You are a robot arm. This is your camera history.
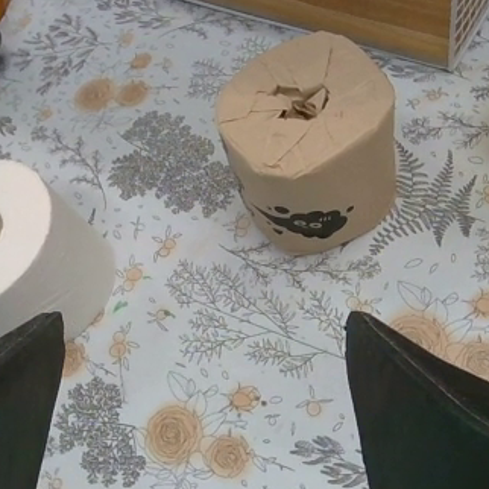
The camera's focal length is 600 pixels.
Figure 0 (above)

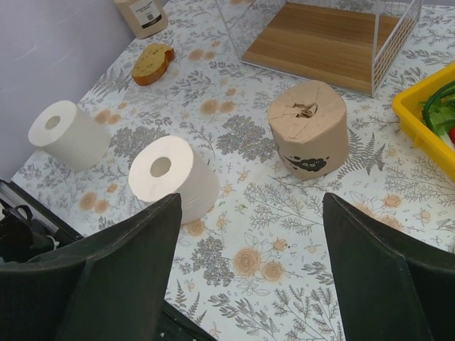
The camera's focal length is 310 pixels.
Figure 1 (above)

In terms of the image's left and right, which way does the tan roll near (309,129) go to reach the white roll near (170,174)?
left

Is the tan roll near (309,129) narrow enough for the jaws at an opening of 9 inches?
yes

